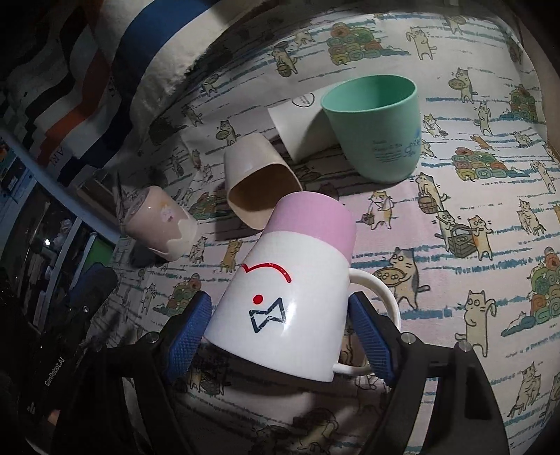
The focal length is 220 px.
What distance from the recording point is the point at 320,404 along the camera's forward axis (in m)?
0.119

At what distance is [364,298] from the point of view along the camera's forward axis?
4.06 inches

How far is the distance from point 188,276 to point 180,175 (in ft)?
0.896

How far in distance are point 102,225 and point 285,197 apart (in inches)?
59.53

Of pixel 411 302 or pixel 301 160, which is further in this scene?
pixel 301 160

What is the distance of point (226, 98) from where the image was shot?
0.290 meters

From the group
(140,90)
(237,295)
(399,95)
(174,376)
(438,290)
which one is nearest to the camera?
(174,376)

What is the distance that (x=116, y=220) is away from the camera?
3.902ft

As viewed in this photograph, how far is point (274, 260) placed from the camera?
0.107 meters

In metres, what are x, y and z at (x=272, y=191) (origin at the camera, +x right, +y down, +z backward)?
(-0.010, -0.054, -0.252)

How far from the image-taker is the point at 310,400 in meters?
0.123

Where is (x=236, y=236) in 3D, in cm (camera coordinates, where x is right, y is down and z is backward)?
(-5.2, 0.0, -25.3)

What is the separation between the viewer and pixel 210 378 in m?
0.167

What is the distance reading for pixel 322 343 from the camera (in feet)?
0.295

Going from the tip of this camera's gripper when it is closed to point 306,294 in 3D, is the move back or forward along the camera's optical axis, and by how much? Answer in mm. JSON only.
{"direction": "back", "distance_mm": 32}

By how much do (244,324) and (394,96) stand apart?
231mm

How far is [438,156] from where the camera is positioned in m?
0.182

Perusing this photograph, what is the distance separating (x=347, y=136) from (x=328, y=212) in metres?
0.086

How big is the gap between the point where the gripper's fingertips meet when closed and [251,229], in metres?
0.132

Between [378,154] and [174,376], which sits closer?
[174,376]

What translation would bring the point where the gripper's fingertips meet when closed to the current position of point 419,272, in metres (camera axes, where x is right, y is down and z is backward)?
(0.104, -0.009, -0.007)

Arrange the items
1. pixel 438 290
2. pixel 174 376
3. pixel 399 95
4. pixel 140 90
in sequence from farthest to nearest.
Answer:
pixel 140 90
pixel 399 95
pixel 438 290
pixel 174 376

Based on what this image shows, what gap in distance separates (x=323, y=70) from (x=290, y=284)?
0.285 metres

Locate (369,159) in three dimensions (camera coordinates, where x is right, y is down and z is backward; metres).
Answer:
(0.079, -0.067, -0.169)

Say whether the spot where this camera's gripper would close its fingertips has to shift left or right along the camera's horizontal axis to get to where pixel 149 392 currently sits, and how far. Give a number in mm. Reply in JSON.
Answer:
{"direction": "left", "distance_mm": 41}

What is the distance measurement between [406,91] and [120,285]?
1.856 ft

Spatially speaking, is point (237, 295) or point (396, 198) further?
point (396, 198)
